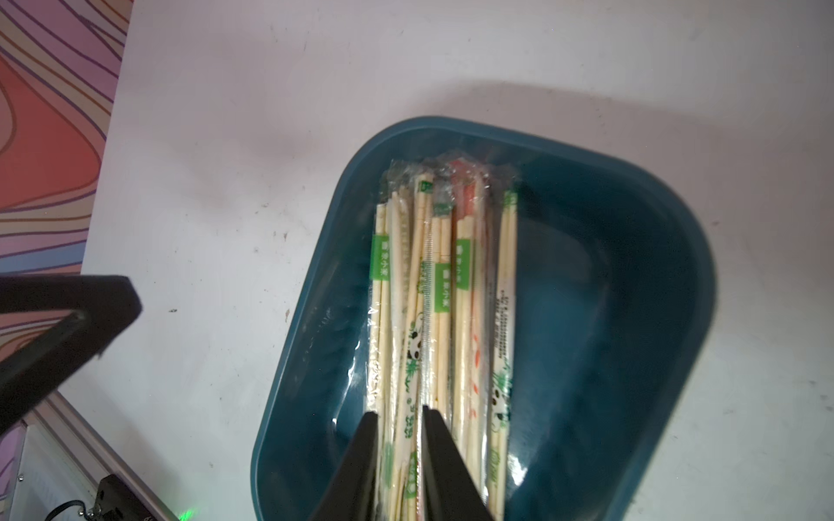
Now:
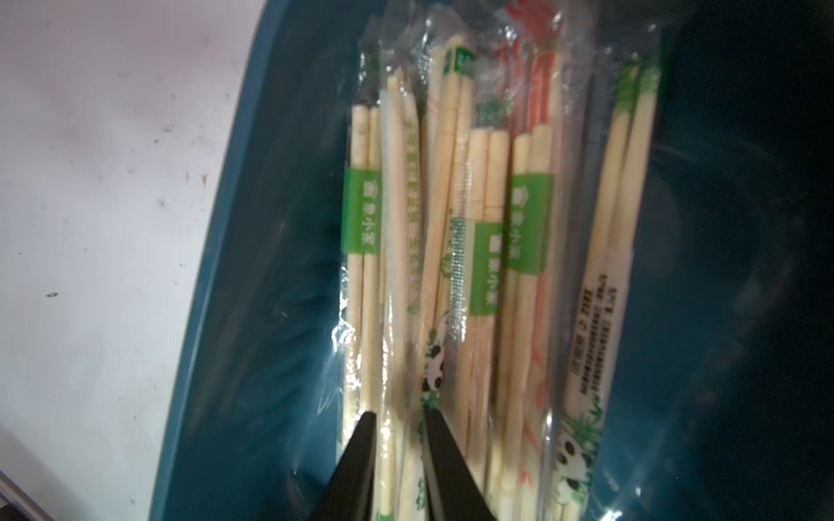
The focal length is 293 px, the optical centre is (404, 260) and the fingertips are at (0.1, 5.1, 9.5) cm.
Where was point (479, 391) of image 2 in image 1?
[442, 358]
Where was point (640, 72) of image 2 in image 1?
[507, 195]
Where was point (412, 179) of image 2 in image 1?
[404, 241]
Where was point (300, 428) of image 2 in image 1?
[337, 397]
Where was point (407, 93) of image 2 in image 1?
[401, 199]
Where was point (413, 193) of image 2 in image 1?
[405, 248]
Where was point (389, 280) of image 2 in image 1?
[393, 295]
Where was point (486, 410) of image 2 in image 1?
[446, 370]
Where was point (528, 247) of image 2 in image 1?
[464, 275]
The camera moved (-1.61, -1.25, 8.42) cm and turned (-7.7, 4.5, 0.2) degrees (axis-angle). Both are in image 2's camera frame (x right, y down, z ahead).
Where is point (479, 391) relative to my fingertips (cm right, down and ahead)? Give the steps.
Same point in image 1: (442, 358)
Lens distortion: small
With the camera's turn undone = (442, 358) rotated by (7.7, -4.5, -0.2) degrees = (418, 315)
Shift in y = 315 - 391 = -76 px
Pixels from centre = 315 - 260 = 55 px
Depth = (focal length * move down - pixels from centre * move ahead) / shift = (293 * (-1.25) - 55 * 8.42) / (-76) = (-366.25 - 463.1) / (-76) = -829.35 / (-76) = 10.9 cm
Right of the camera ~ 2.8 cm
Down from the camera ~ 4.6 cm
Offset = (right, down, depth) - fingertips = (2.8, 4.6, 10.9) - (0.1, 5.1, 9.5) = (2.7, -0.5, 1.4) cm
Is that point where the fingertips would close? maybe
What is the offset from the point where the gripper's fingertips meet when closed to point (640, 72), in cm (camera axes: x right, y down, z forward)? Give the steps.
Same point in image 1: (507, 195)
Lens distortion: small
With the camera's turn undone = (507, 195) rotated by (7.7, -4.5, -0.2) degrees = (485, 154)
Shift in x = 485 - 640 = -155 px
Pixels from centre = 485 - 404 = 81 px
Depth = (focal length * move right - pixels from centre * move ahead) / shift = (293 * (-1.61) - 81 * 8.42) / (-155) = (-471.73 - 682.02) / (-155) = -1153.75 / (-155) = 7.4 cm
Right of the camera ~ 6.0 cm
Down from the camera ~ -4.5 cm
Offset = (right, down, depth) - fingertips = (6.0, -4.5, 7.4) - (0.1, 5.1, 9.5) = (5.9, -9.6, -2.1) cm
Is that point where the fingertips would close? no
